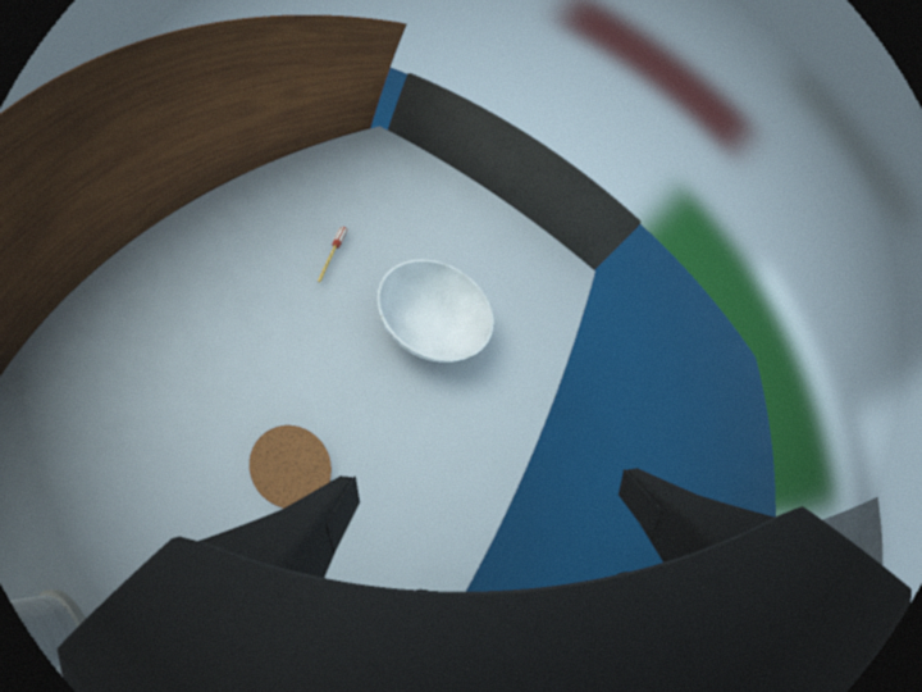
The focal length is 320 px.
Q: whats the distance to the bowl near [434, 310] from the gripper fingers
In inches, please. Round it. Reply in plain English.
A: The fingertips are 15 in from the bowl near [434, 310].
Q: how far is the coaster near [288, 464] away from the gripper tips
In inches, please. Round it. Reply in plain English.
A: My estimate: 11 in.
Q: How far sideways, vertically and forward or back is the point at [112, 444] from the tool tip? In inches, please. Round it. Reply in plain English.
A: 16 in to the left, 3 in down and 3 in forward in the hand's frame.
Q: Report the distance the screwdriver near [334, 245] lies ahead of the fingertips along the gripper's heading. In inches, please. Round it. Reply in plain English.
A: The screwdriver near [334, 245]: 14 in.
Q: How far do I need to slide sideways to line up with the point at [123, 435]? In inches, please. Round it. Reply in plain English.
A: I'd say 16 in to the left.
